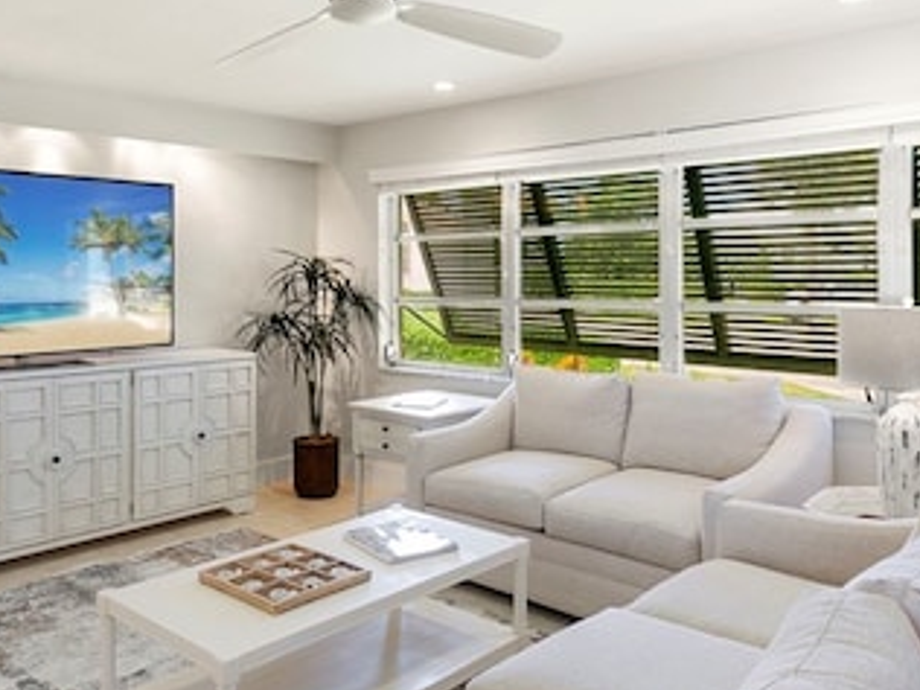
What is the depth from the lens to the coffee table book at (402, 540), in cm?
281.2
